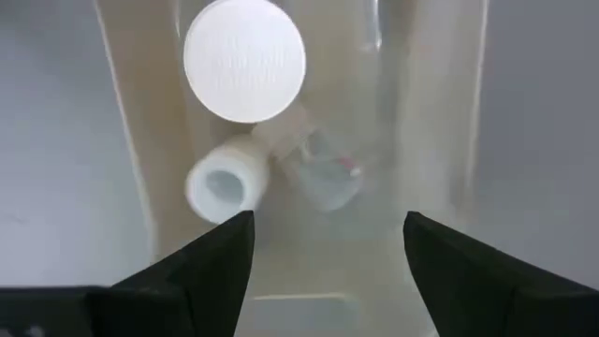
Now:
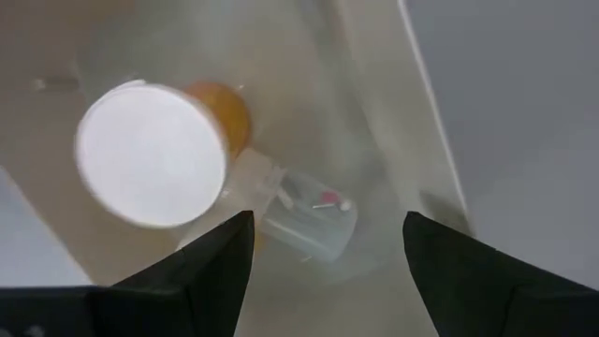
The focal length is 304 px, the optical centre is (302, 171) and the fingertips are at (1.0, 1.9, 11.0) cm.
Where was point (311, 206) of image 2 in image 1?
[325, 164]
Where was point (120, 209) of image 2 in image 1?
[199, 97]
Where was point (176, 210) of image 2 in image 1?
[244, 110]
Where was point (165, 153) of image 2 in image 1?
[255, 60]
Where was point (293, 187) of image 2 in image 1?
[316, 144]
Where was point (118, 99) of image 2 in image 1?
[232, 3]
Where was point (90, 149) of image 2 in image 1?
[196, 42]
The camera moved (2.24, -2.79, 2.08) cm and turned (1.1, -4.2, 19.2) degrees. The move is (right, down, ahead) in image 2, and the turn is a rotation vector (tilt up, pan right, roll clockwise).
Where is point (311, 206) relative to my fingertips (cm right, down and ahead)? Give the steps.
Same point in image 1: (325, 164)
Lens distortion: small
Without the rotation = (325, 164) rotated by (-1.1, 4.2, -19.2) degrees = (344, 159)
Parallax in y = 159 - 206 = -47 px
Pixels from centre = 159 - 171 = -12 px
Depth = (focal length * move down - pixels from centre * move ahead) / parallax = (304 * (-2.79) - (-12) * 2.08) / (-47) = (-848.16 - (-24.96)) / (-47) = -823.2 / (-47) = 17.5 cm
Right of the camera = (x - centre x) * depth / focal length = (311 - 302) * 17.5 / 304 = 0.5 cm
Down from the camera = (y - centre y) * depth / focal length = (206 - 171) * 17.5 / 304 = 2.0 cm
Offset = (right, down, depth) - fingertips = (0.5, 2.0, 17.5) - (1.0, 1.9, 11.0) = (-0.5, 0.1, 6.5) cm
Would closing now pinch that exact spot? no
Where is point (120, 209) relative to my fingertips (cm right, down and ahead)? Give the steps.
Same point in image 1: (199, 97)
Lens distortion: small
Without the rotation = (199, 97) rotated by (-1.1, 4.2, -19.2) degrees = (206, 138)
Parallax in x = 206 - 120 = 86 px
Pixels from centre = 206 - 302 = -96 px
Depth = (focal length * move right - pixels from centre * move ahead) / parallax = (304 * 2.24 - (-96) * 2.08) / 86 = (680.96 - (-199.68)) / 86 = 880.64 / 86 = 10.2 cm
Right of the camera = (x - centre x) * depth / focal length = (120 - 302) * 10.2 / 304 = -6.1 cm
Down from the camera = (y - centre y) * depth / focal length = (209 - 171) * 10.2 / 304 = 1.3 cm
Offset = (right, down, depth) - fingertips = (-6.1, 1.3, 10.2) - (1.0, 1.9, 11.0) = (-7.1, -0.6, -0.8) cm
Would closing now pinch that exact spot? no
